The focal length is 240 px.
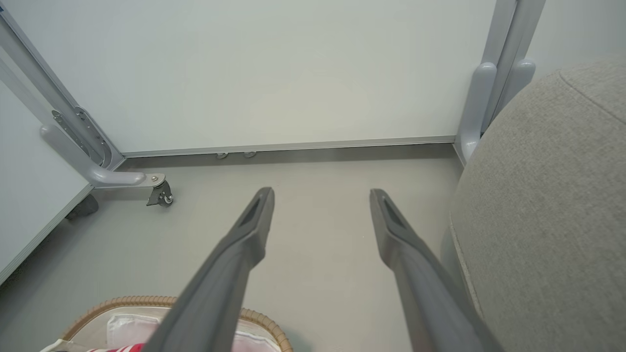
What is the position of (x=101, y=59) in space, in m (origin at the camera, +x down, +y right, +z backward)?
(-0.258, -0.470, -0.513)

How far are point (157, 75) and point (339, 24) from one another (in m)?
0.41

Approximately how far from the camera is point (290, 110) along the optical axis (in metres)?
0.54

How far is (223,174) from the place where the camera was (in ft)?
2.25

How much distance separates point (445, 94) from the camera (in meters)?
0.48

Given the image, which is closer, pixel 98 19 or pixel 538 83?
pixel 538 83

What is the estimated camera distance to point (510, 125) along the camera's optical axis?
0.730ft

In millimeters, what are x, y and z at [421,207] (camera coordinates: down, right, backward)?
(67, 227, -499)

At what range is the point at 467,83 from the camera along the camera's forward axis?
456 millimetres

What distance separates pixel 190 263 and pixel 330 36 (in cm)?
52.2

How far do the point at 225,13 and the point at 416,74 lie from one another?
0.37 m

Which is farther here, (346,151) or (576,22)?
(346,151)

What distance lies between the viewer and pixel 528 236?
0.18 m

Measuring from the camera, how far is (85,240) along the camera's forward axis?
0.58 m

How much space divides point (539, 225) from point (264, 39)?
0.48m

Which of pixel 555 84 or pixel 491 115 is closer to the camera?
pixel 555 84

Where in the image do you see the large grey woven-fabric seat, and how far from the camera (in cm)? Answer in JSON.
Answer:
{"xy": [547, 220], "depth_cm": 16.3}

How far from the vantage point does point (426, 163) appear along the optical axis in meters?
0.59
